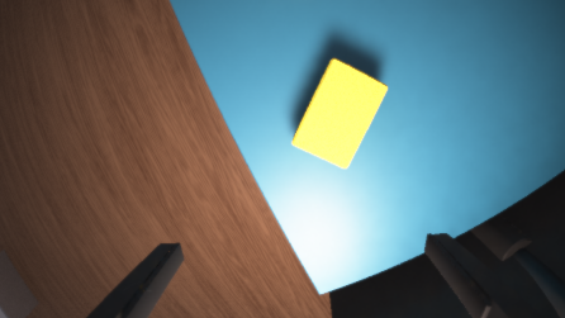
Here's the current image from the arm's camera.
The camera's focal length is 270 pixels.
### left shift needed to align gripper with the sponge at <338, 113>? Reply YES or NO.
NO

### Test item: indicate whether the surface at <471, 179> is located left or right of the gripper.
Pretty sure it's right.

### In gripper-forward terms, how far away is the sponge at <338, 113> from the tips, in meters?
It's 0.195 meters.

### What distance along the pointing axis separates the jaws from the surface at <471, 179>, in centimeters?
Roughly 22.5 centimeters ahead of the tips.

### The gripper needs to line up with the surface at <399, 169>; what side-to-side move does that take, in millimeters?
From here, 121 millimeters right.

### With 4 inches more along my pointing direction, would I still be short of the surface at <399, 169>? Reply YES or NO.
YES

